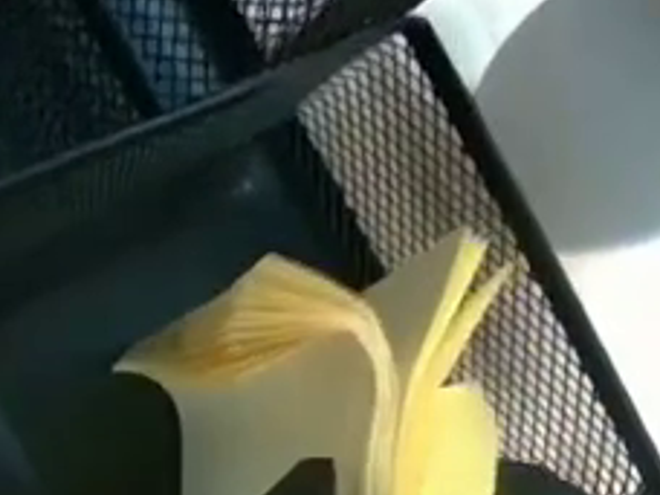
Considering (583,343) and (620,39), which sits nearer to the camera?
(583,343)

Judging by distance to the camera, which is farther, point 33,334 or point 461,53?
point 461,53

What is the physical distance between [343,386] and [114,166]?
5.2 centimetres

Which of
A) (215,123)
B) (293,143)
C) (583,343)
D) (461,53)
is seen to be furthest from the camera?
(461,53)

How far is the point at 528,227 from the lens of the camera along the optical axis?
178 millimetres

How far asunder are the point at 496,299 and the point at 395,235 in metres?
0.03

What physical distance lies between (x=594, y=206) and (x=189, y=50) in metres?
0.10

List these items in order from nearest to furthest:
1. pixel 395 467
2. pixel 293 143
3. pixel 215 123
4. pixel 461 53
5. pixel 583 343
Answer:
pixel 395 467
pixel 215 123
pixel 583 343
pixel 293 143
pixel 461 53

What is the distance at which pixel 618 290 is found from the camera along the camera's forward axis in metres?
0.28

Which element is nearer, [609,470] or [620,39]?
[609,470]

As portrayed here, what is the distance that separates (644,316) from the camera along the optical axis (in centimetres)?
27.9

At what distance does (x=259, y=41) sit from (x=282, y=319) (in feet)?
0.32

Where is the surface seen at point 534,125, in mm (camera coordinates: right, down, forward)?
(52, -30, 242)

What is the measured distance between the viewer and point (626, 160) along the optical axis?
221 millimetres

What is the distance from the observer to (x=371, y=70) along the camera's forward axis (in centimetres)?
19.0

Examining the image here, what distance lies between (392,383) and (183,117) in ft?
0.18

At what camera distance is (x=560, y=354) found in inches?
7.32

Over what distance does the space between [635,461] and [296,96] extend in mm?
97

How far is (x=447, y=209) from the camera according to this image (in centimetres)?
19.1

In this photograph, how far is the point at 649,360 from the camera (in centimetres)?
27.4

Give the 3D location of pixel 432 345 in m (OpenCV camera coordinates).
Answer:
(0.012, 0.012, 0.110)

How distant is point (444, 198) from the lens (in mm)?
191

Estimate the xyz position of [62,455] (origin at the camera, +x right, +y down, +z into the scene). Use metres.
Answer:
(-0.047, 0.037, 0.164)
